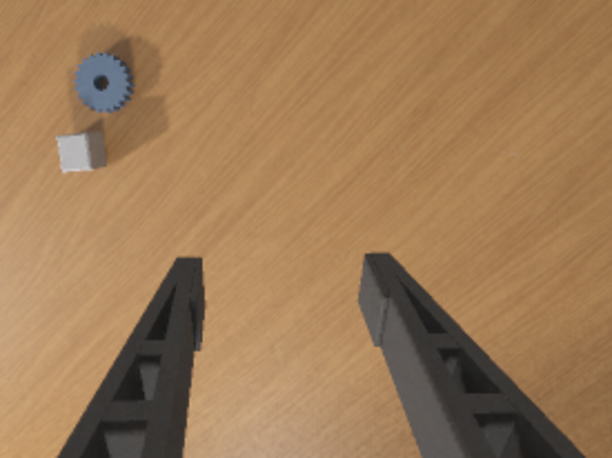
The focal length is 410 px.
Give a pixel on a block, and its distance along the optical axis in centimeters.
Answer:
(81, 152), 24.8 centimeters

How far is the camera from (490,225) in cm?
28.7

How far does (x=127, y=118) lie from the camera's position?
266 millimetres

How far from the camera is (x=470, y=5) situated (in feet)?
0.833

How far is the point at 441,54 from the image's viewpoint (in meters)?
0.260

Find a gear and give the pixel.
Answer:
[96, 74]

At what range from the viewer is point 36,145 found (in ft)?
0.883

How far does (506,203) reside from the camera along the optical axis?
0.283 metres

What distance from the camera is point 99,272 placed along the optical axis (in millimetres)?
293

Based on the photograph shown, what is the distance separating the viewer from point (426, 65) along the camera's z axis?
262 mm
